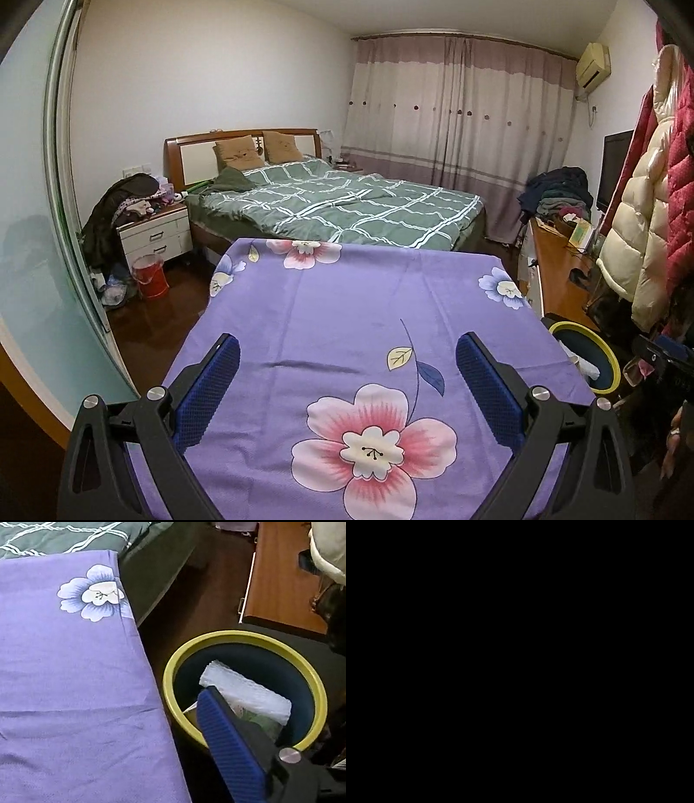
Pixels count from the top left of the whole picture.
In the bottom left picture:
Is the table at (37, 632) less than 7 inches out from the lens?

no

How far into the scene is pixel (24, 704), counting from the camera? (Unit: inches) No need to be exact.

I'd estimate 12 inches.

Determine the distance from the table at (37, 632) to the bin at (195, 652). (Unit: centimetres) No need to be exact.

That's roughly 23 centimetres.

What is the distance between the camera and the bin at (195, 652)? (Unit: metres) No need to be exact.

The depth is 0.48 metres.

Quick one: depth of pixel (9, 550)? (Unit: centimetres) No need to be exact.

Approximately 94 centimetres.

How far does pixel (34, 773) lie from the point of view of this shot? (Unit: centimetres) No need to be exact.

24 centimetres, roughly.

